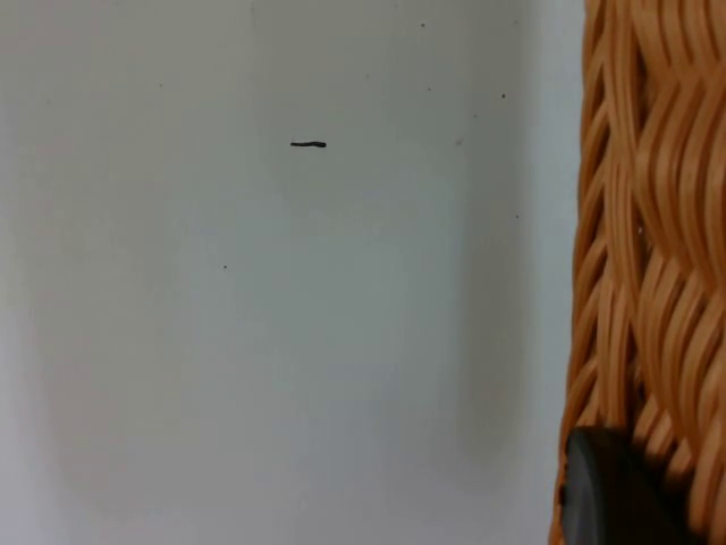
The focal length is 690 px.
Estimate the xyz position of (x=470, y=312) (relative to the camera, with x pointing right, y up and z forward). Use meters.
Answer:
(0.047, -0.013, 0.320)

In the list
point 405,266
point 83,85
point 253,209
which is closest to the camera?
point 83,85

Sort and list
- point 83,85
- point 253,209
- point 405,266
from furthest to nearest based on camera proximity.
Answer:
point 405,266 > point 253,209 > point 83,85

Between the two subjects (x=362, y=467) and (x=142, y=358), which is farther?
(x=362, y=467)

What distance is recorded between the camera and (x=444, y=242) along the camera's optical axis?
305 millimetres

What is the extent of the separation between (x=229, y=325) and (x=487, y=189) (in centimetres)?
12.7

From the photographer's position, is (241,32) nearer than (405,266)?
Yes

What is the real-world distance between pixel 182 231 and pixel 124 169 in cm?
2.9

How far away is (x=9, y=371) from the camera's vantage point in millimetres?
241

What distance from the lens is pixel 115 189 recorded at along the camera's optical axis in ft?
0.794

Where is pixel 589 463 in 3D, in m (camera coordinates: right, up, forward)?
(0.040, -0.032, 0.126)

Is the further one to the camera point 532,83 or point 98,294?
point 532,83

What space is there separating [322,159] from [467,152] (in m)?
0.067

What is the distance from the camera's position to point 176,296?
0.851 feet

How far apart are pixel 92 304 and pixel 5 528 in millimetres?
87

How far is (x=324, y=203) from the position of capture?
0.277m

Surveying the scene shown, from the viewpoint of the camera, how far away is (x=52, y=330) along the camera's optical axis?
244 mm

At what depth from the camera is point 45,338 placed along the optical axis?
0.243 meters

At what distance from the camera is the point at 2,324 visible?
23.6cm

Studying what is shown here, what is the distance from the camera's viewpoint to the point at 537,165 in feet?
1.042

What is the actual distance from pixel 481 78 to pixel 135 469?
210 millimetres

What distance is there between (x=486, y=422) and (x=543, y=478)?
0.178ft

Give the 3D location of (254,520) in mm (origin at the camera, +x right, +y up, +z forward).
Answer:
(-48, -99, 295)
